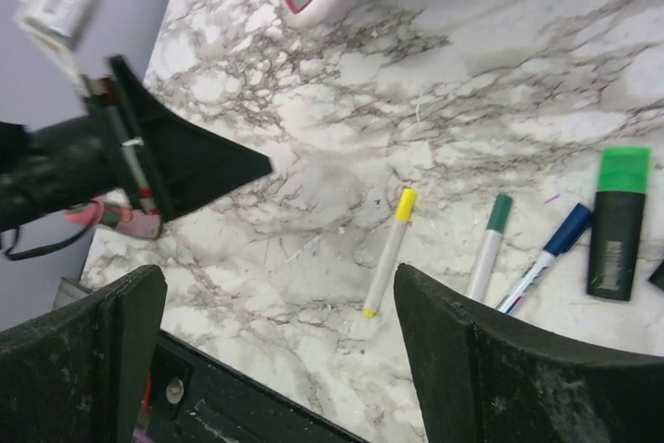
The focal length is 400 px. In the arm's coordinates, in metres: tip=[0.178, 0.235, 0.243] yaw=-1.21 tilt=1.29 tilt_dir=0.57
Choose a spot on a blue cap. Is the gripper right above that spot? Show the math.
Blue cap: pixel (575, 223)
Where the gripper would land: (456, 323)
Offset right in the image ≈ 0.095 m
Offset up in the image ≈ 0.062 m
Image right, in the arm's axes = (cos(yaw), sin(yaw)) = (cos(-1.21), sin(-1.21)) = (0.353, -0.936)
Image up, in the arm's axes = (-sin(yaw), cos(yaw)) = (0.936, 0.353)
Move = offset right * image right + offset up * image up = 0.095 * (0.353, -0.936) + 0.062 * (0.936, 0.353) = (0.092, -0.067) m
Goal = tip + move = (0.178, 0.235) + (0.092, -0.067) = (0.270, 0.168) m
Length of the move = sqrt(0.092^2 + (-0.067)^2) = 0.114 m
Lined up (within 0.02 m)? 0.114 >= 0.02, so no
